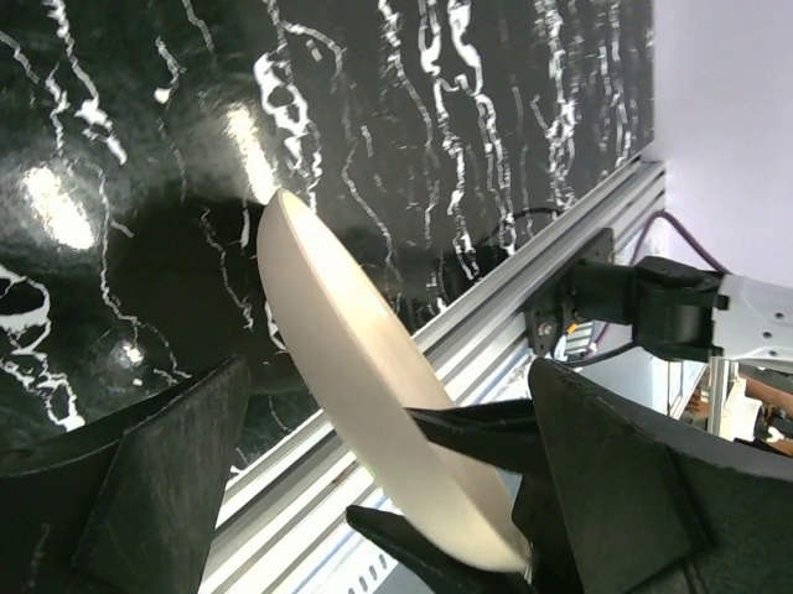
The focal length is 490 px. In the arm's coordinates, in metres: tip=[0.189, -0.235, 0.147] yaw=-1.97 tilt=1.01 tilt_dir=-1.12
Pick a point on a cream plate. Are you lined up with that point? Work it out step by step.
Cream plate: pixel (362, 365)
Going straight down, the gripper lands at: (197, 303)
Gap right in the picture ≈ -0.006 m, ignoring height (the point only appears right of the landing spot because of the viewpoint)
Gap up in the picture ≈ -0.001 m
Picture right, in the arm's axes = (cos(yaw), sin(yaw)) = (cos(-1.97), sin(-1.97)) = (-0.389, -0.921)
Picture up, in the arm's axes = (-sin(yaw), cos(yaw)) = (0.921, -0.389)
Move = gap right × picture right + gap up × picture up = -0.006 × (-0.389, -0.921) + (-0.001) × (0.921, -0.389) = (0.001, 0.006) m
New position = tip + move = (0.189, -0.235) + (0.001, 0.006) = (0.190, -0.229) m
Length of the move = √(0.001² + 0.006²) = 0.006 m
Lined up (within 0.02 m)? 0.006 < 0.02, so yes
